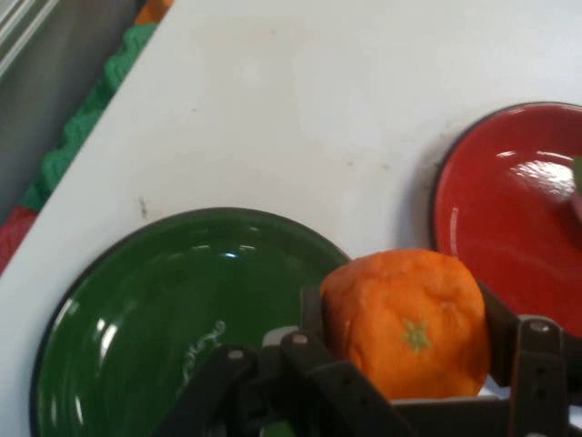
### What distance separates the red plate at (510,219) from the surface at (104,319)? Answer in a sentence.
distance from the red plate at (510,219) to the surface at (104,319) is roughly 31.4 centimeters

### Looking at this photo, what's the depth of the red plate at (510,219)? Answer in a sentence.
Seen from the camera, the red plate at (510,219) lies at a depth of 44.1 centimeters.

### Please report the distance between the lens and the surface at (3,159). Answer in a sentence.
The distance from the camera to the surface at (3,159) is 59.5 centimeters.

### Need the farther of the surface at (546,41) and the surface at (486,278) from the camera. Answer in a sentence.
Seen from the camera, of the surface at (546,41) and the surface at (486,278) the further one is the surface at (546,41).

